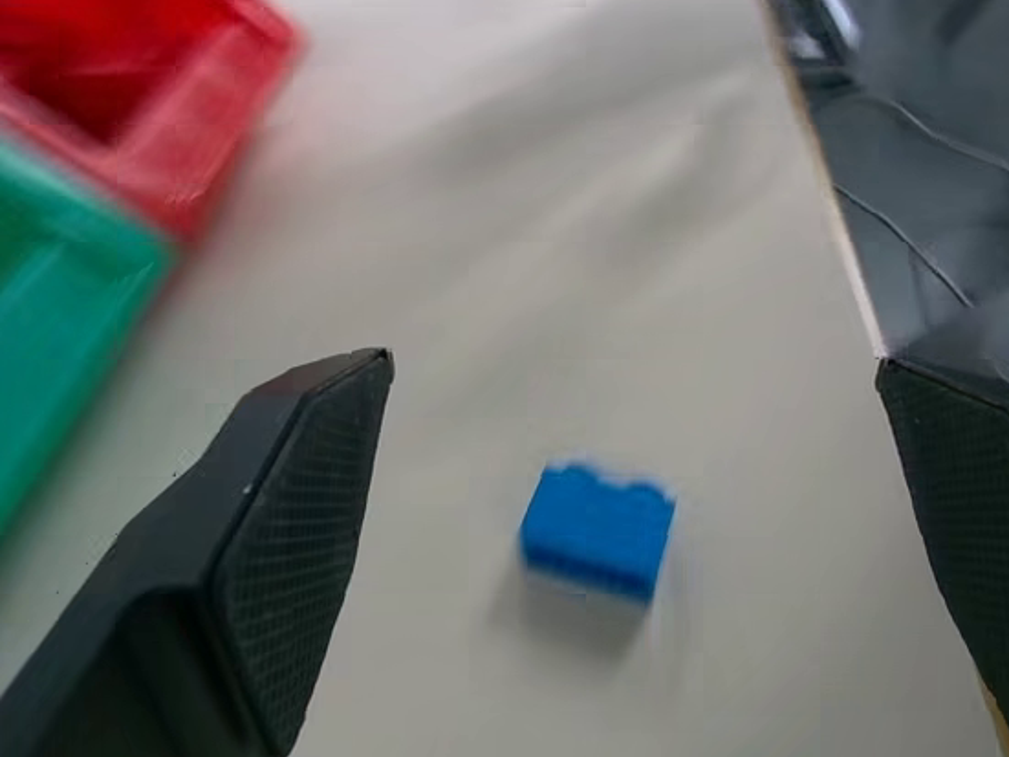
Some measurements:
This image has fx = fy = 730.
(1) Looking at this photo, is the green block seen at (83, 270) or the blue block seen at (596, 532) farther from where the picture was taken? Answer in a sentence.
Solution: Between the green block seen at (83, 270) and the blue block seen at (596, 532), the one lying at greater depth is the green block.
